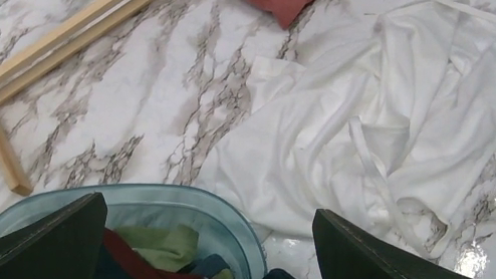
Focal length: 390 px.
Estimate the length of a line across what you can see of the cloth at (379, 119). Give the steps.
Real size ≈ 24.3 cm
Opposite edges: (256, 60), (481, 168)
Apparent size = √((481 - 256)² + (168 - 60)²) = 250 px
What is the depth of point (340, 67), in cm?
39.0
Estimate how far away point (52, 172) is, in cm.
43.5
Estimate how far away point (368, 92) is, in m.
0.381
